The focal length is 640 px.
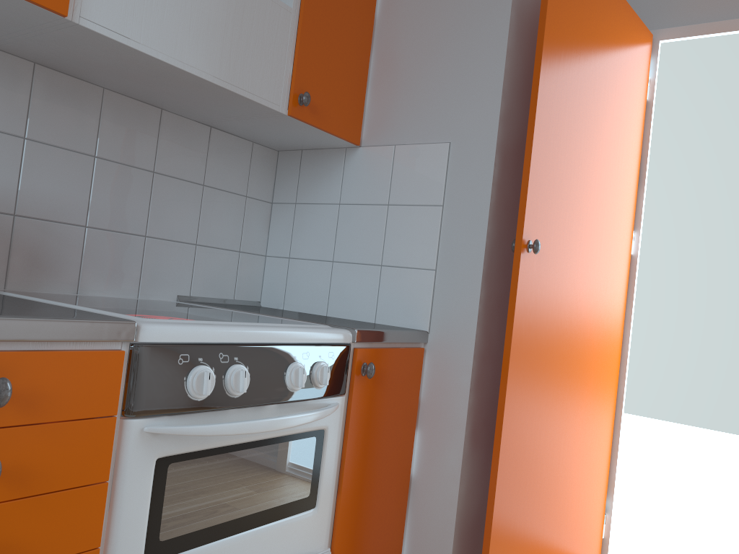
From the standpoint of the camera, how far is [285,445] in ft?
4.48

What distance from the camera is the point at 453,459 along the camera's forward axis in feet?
5.75

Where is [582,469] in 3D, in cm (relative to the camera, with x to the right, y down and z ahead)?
(77, 66, 212)

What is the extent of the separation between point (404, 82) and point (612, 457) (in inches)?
60.6

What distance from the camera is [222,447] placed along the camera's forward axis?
1218 millimetres

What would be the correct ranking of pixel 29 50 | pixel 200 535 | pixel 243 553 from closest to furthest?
pixel 200 535
pixel 243 553
pixel 29 50

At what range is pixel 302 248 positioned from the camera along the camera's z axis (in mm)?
2134

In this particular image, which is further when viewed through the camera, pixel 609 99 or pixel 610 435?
pixel 610 435

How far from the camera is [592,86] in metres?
1.97

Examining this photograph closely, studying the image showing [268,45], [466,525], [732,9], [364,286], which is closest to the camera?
[268,45]

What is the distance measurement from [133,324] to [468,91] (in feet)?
3.98

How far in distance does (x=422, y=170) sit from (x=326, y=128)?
0.31 meters

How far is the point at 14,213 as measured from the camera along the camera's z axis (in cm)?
153

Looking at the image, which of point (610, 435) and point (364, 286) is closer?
point (364, 286)

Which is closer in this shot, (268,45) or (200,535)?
(200,535)

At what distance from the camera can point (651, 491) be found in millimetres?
7938

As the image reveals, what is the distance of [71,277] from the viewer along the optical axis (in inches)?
65.3

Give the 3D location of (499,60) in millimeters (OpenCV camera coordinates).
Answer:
(416, -584, 1788)

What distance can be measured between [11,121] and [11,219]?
0.23m

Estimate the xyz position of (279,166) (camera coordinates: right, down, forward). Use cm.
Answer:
(-25, -36, 223)

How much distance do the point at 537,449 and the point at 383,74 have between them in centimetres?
122

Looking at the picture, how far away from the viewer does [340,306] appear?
79.5 inches

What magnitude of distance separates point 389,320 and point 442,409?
0.30 metres
